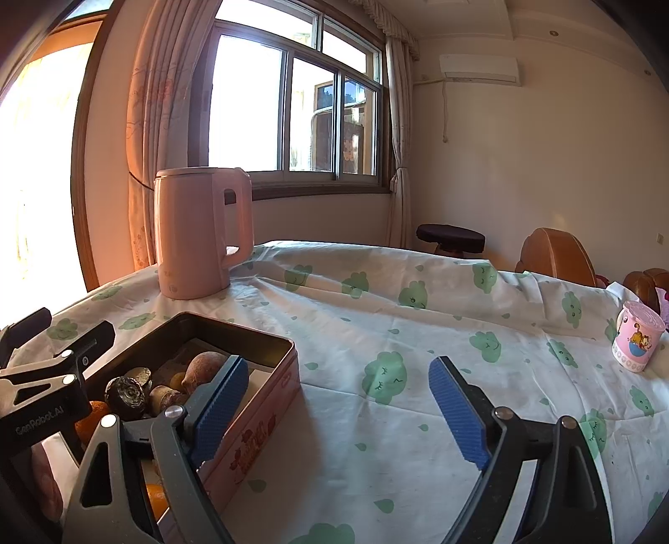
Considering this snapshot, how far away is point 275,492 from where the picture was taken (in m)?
0.126

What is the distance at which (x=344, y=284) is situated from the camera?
392mm

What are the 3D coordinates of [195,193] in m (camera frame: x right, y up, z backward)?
(-0.219, 0.146, -0.333)

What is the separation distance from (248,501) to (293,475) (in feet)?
0.125

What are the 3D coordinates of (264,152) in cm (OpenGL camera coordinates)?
(-42.1, 78.1, -129.2)

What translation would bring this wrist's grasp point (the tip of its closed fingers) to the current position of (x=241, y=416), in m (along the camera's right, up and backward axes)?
(-0.060, -0.042, -0.006)

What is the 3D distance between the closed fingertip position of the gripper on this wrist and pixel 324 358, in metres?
0.140

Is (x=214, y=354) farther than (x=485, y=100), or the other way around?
(x=485, y=100)

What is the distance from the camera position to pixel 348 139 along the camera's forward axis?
1.787 m

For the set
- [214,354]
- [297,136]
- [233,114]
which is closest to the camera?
[214,354]

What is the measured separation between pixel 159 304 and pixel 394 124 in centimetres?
228.6

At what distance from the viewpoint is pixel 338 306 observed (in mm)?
361

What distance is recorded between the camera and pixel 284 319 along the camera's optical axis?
0.337m

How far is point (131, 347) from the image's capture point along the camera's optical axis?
181mm

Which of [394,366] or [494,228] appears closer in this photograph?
[394,366]

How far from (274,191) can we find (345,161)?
762 mm

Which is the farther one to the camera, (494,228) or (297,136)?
(494,228)

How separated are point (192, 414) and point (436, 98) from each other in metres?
2.843

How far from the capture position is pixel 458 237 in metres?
1.801

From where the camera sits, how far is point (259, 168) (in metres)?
1.297

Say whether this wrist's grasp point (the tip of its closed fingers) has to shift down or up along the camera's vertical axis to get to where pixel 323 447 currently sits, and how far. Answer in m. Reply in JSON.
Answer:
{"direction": "down", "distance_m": 0.082}

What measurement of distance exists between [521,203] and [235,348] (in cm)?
249.1

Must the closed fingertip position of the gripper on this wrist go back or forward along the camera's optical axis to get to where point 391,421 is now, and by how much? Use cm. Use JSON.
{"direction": "forward", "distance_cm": 5.9}

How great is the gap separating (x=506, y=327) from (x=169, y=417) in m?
0.389

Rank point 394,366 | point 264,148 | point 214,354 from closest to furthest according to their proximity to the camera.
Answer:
point 214,354 < point 394,366 < point 264,148

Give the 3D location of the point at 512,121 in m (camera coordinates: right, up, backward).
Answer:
(1.593, 1.514, -1.553)

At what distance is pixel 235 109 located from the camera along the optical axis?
1039 mm
